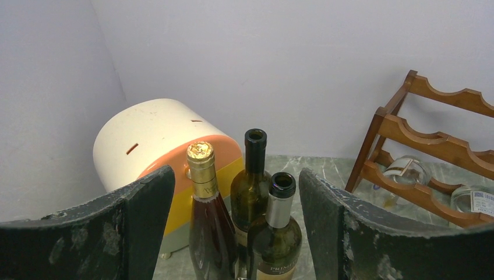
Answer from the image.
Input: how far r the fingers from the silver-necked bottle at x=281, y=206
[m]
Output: 0.15 m.
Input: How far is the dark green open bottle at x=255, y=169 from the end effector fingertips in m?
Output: 0.20 m.
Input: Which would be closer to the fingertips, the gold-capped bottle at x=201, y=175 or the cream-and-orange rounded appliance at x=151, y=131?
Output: The gold-capped bottle.
